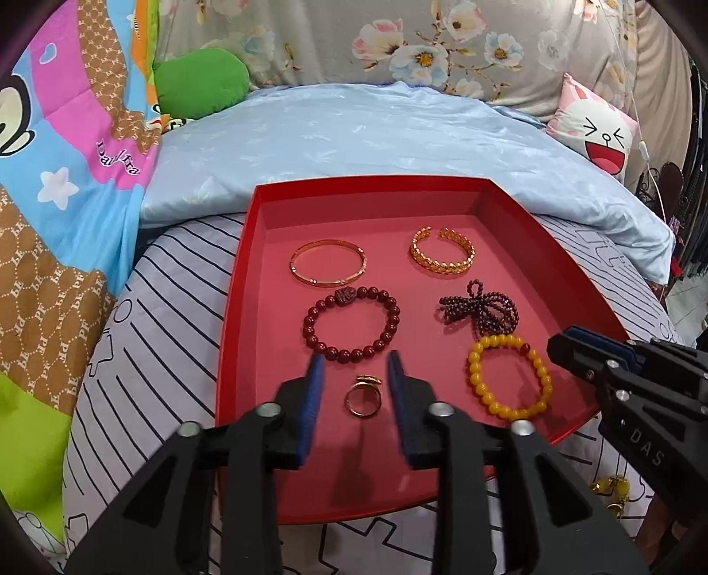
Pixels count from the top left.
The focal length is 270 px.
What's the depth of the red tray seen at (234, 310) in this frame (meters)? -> 0.134m.
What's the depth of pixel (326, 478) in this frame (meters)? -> 0.112m.
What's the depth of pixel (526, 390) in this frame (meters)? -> 0.142m.
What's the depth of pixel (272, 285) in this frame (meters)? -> 0.201m.
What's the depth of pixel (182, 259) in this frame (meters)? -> 0.222m.
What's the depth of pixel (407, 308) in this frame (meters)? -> 0.191m.
